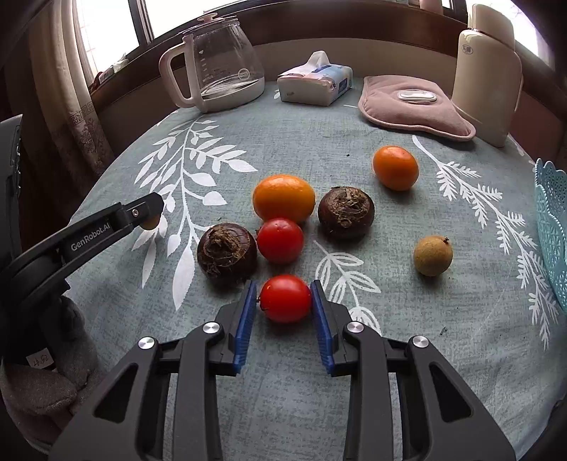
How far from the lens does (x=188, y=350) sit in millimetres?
63

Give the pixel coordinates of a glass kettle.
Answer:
(216,67)

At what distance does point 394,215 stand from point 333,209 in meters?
0.06

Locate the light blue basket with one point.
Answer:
(553, 231)

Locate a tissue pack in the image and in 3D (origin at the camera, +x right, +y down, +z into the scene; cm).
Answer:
[315, 84], at (5.3, -22.5, 27.3)

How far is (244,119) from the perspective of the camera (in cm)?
29.3

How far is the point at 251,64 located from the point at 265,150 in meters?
0.25

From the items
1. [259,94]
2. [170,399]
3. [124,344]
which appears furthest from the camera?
[259,94]

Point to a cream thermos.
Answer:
[487, 71]

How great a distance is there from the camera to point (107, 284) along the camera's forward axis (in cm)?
15.1

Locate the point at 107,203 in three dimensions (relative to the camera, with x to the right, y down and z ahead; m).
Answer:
(-0.243, -0.040, 0.230)

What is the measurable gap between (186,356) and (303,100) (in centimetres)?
36.3

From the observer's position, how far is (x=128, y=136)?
675 millimetres

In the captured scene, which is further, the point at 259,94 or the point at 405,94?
the point at 259,94

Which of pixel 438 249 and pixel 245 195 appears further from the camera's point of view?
pixel 245 195

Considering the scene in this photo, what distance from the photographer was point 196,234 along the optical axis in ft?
0.57

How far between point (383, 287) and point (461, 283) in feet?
0.20

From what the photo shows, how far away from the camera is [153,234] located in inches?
7.13

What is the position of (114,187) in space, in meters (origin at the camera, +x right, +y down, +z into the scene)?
(-0.246, -0.067, 0.249)

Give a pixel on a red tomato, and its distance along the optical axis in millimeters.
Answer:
[285, 299], 107 millimeters

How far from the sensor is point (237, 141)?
0.25 metres

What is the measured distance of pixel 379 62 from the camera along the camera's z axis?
0.36 meters
